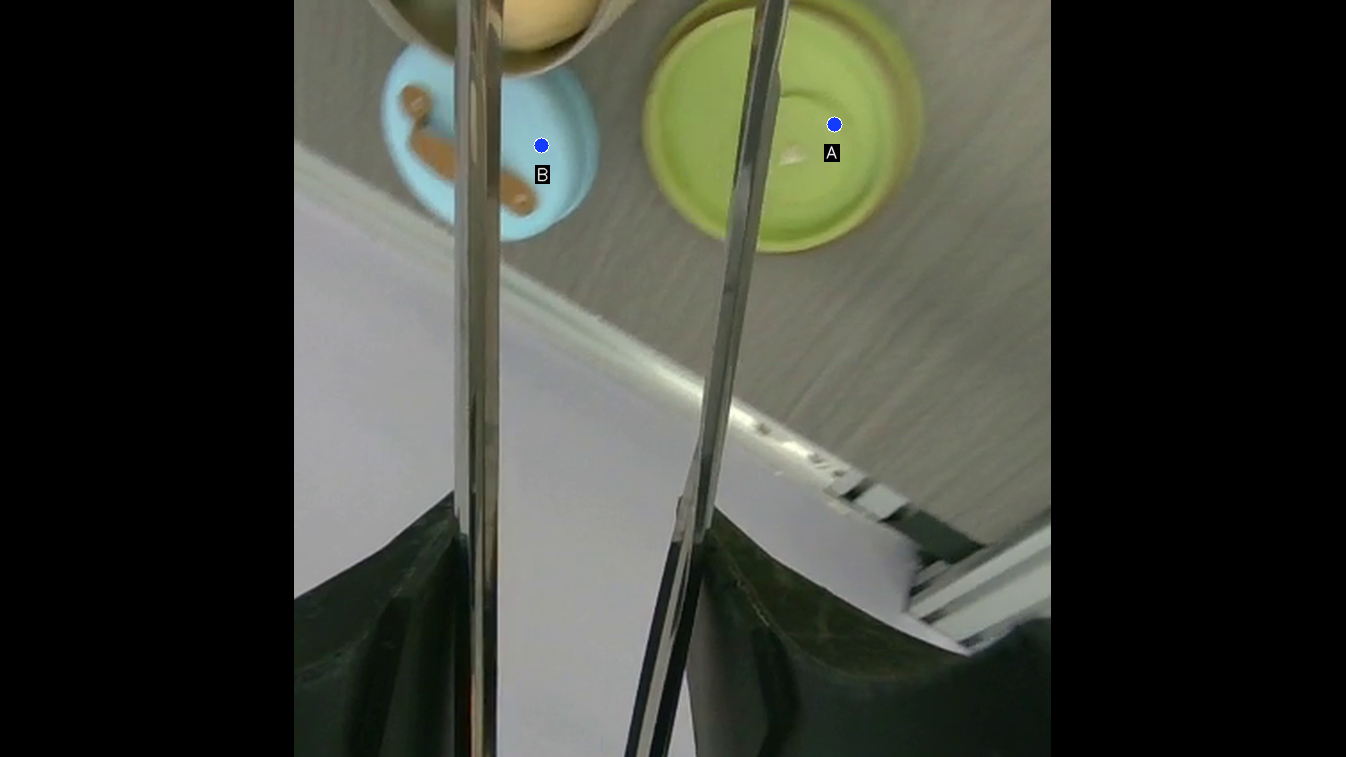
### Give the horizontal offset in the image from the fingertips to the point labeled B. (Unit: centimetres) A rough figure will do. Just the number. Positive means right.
-2

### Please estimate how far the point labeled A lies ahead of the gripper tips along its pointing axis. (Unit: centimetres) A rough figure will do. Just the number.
20

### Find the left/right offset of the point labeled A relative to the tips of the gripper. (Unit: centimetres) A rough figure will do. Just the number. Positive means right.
10

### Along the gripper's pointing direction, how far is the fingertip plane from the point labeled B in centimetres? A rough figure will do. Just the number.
24

